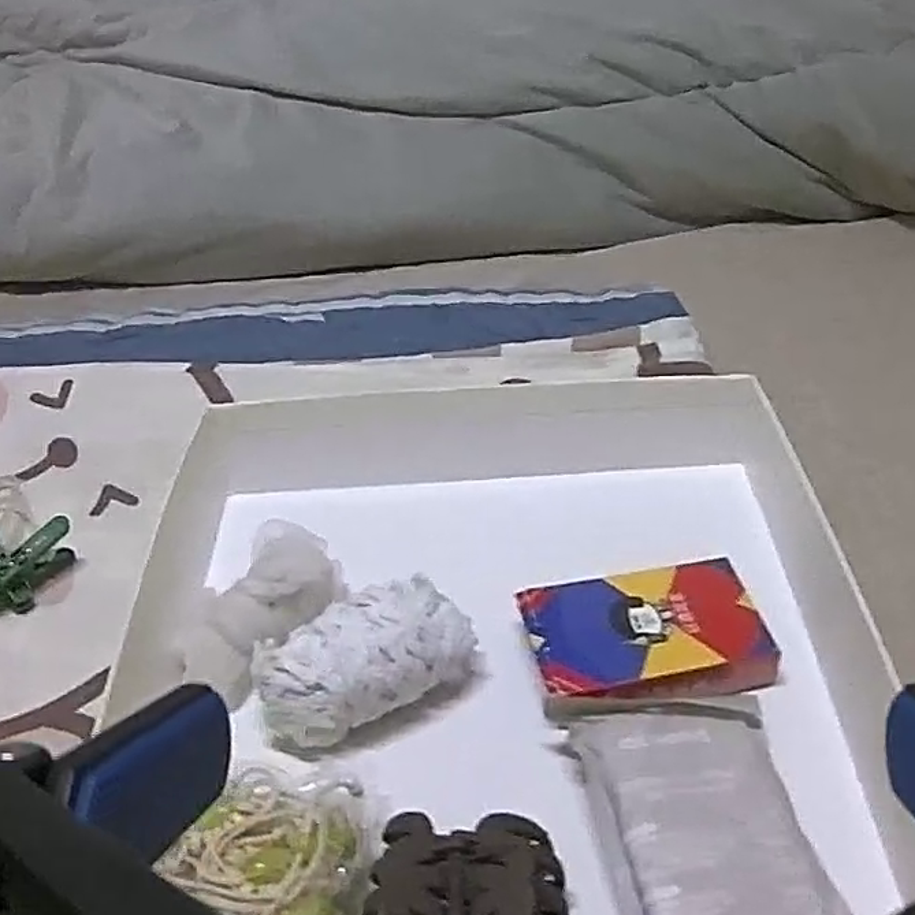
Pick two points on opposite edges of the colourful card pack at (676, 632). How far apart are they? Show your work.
True span ≈ 9.0 cm
Endpoints: (536, 655), (761, 619)
Apparent span = √((761 − 536)² + (655 − 619)²) = 228 px
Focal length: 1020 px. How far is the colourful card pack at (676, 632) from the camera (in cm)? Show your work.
Depth = focal length × true span ÷ apparent span = 1020 × 9.0 ÷ 228 = 40.3 cm
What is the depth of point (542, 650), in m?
0.378
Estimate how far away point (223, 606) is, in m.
0.378
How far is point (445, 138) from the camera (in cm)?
69.5
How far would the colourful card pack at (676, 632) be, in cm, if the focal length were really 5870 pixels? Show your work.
Depth = focal length × true span ÷ apparent span = 5870 × 9.0 ÷ 228 = 231.7 cm
